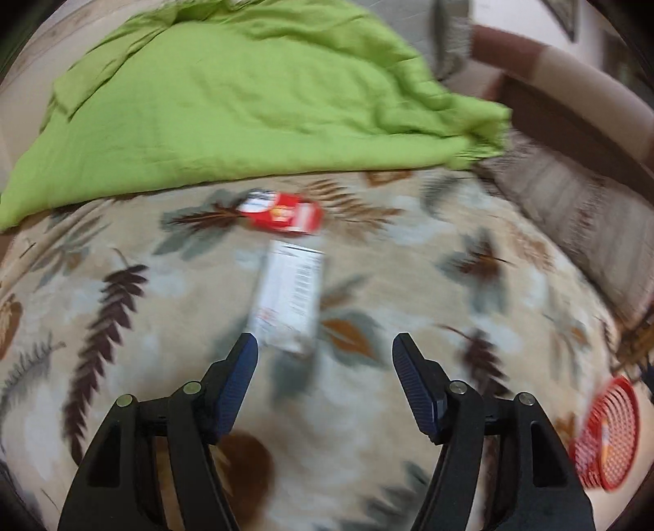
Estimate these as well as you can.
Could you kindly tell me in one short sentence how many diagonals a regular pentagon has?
A regular pentagon has five diagonals.
Work out which of the red packet at [282, 215] and the green quilt at [245, 93] is closer to the camera.
The red packet.
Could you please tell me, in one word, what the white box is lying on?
Blanket
Which one's nearer, the leaf-patterned blanket at [408, 266] or the spot at pixel [345, 114]?
The leaf-patterned blanket at [408, 266].
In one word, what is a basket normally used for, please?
Storage
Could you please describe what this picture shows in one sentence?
A black two-fingered gripper reaches over a leaf-patterned blanket holding a small red packet and a white box, with a bright green cloth behind them and a red basket off to the right.
